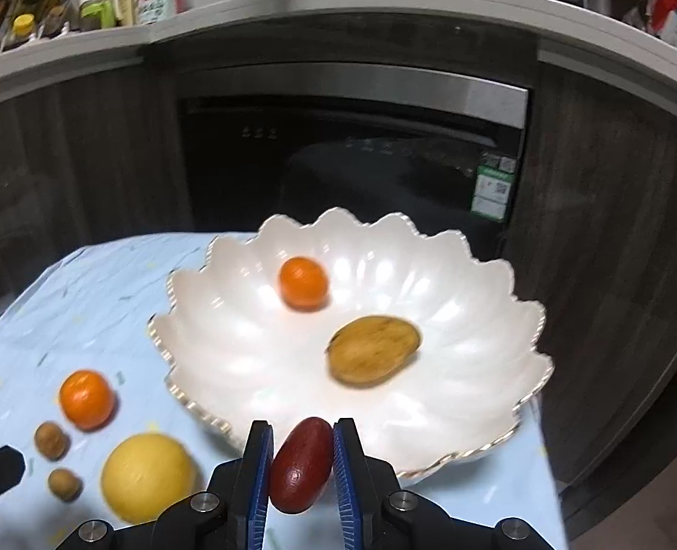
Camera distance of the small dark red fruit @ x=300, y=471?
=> 9.5 centimeters
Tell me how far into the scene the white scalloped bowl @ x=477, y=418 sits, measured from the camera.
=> 22.0 centimeters
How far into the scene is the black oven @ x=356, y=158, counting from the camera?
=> 50.9 centimeters
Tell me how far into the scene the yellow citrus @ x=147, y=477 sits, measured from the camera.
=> 15.2 centimeters
